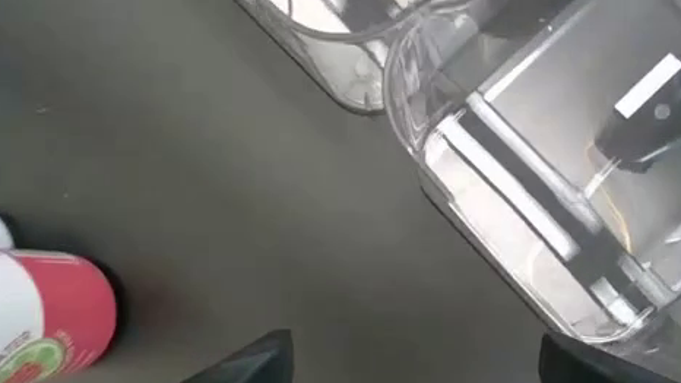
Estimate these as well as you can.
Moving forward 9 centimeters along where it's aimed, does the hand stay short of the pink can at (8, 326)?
no

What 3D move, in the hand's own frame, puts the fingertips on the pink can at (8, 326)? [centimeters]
15.6 centimeters left / 3.3 centimeters down / 6.9 centimeters forward

